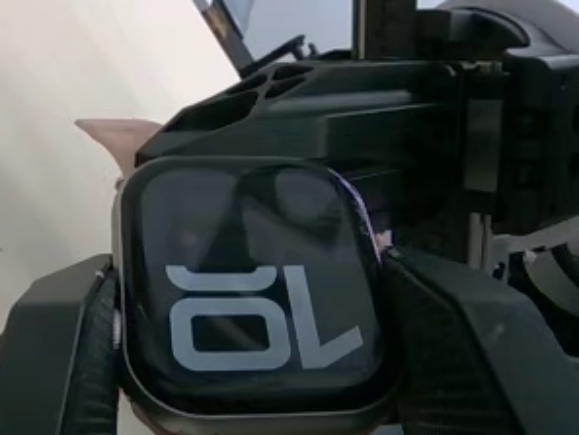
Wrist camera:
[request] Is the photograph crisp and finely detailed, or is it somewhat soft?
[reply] The photograph is somewhat soft, with limited fine detail.
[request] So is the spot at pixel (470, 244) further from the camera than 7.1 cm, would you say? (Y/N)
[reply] Y.
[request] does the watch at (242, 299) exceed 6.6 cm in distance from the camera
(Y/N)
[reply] Y.
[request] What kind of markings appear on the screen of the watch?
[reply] Large, pale grey numeral-like markings appear on the dark screen.
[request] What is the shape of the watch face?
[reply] A square with rounded corners.
